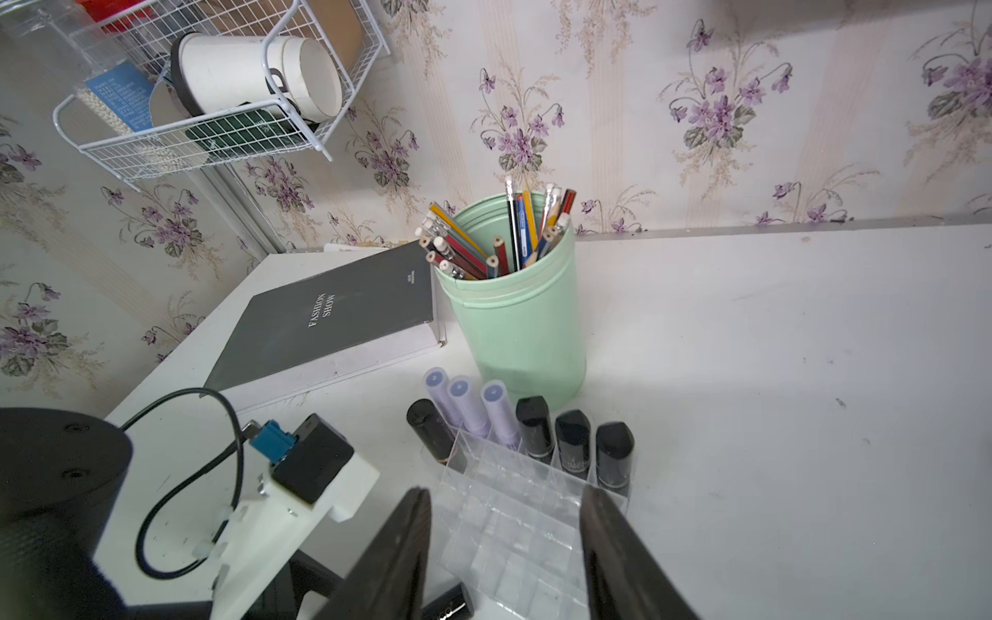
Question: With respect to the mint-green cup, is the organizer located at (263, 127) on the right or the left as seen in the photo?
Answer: Left.

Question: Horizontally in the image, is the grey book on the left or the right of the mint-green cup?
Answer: Left.

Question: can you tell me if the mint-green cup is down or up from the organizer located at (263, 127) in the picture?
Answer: Down.

